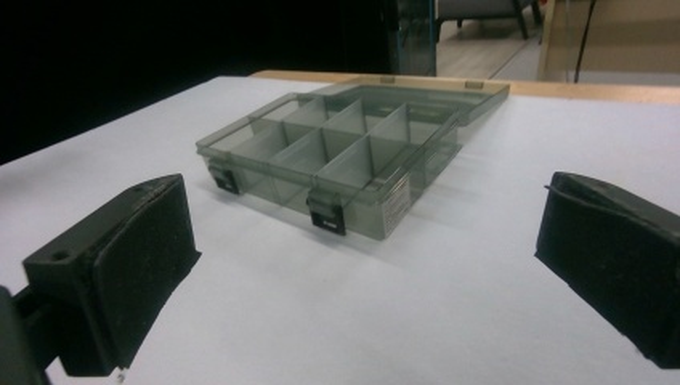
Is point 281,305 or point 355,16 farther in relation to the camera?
point 355,16

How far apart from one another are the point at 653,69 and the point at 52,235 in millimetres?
1618

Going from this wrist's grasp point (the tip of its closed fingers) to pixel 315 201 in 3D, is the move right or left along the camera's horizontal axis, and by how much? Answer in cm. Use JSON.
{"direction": "left", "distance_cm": 2.5}

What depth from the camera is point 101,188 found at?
1.202 feet

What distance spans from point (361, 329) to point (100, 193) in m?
0.321

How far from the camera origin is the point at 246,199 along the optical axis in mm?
300

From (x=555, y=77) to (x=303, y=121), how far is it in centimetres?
140.5

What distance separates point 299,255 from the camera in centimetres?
23.3

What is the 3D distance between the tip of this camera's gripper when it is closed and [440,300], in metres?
0.099

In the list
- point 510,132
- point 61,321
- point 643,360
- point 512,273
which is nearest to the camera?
point 61,321

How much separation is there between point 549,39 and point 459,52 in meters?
1.724

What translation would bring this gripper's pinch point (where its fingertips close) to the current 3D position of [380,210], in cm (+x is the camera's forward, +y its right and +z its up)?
(10.1, 1.6, -0.5)

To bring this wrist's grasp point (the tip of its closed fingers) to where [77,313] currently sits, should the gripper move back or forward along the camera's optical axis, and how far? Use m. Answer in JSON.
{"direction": "back", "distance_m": 0.056}

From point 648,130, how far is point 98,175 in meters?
0.535

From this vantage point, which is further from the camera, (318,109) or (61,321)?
(318,109)

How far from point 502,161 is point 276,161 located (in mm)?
181

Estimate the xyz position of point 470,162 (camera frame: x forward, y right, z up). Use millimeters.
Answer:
(289, 109, 24)

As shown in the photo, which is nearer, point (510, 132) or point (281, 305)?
point (281, 305)

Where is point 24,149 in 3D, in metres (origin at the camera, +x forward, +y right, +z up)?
(0.511, -0.464, 0.062)

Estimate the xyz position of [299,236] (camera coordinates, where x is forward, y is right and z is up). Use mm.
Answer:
(249, -29, -32)

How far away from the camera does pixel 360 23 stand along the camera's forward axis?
4.489 ft

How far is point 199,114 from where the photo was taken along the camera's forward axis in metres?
0.514

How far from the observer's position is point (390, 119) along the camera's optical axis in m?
0.290

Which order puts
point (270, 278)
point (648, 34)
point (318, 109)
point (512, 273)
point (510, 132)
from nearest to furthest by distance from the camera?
point (512, 273)
point (270, 278)
point (510, 132)
point (318, 109)
point (648, 34)

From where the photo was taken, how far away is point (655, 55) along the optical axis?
3.735 feet

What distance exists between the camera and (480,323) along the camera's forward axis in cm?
17.0

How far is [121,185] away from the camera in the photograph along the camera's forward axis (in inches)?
14.30
